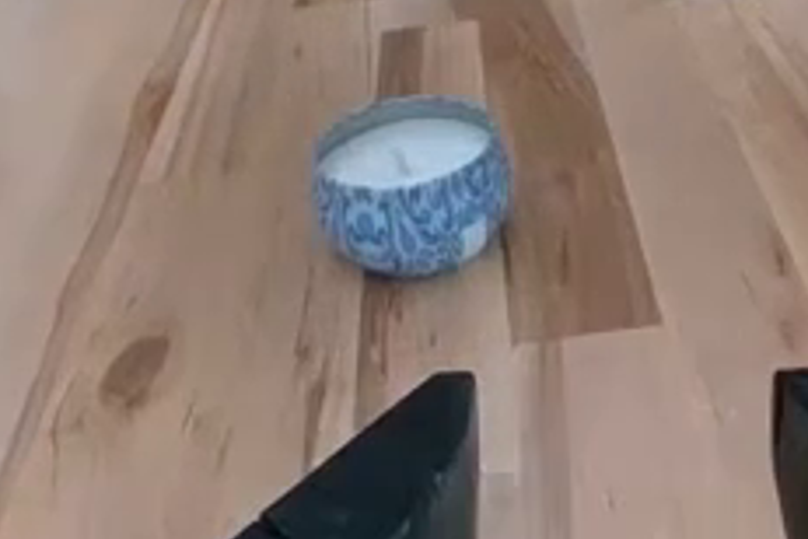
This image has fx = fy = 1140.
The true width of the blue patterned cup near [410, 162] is 2 inches.
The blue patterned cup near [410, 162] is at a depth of 14 inches.
